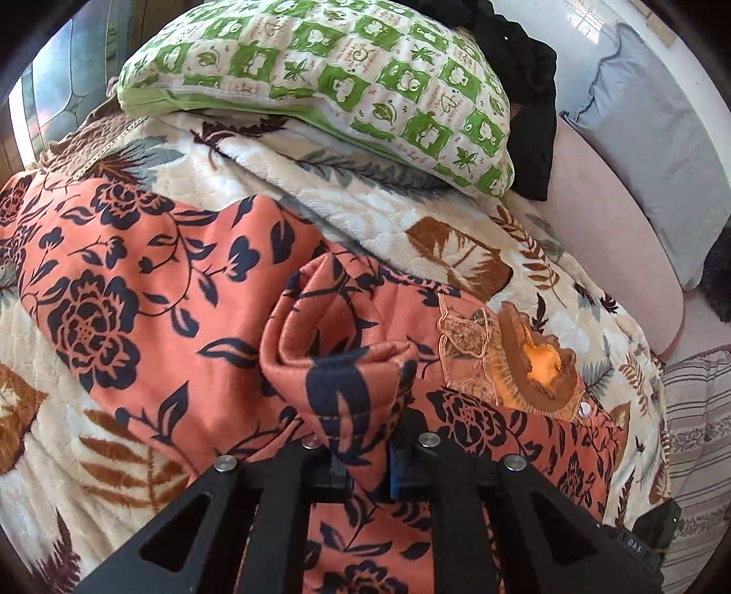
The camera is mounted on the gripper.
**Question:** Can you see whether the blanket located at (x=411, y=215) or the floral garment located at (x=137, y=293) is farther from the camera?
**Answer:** blanket

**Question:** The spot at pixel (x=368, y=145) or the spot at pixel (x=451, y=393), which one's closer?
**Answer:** spot at pixel (x=451, y=393)

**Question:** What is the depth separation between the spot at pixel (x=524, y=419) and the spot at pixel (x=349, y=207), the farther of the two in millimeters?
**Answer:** 42

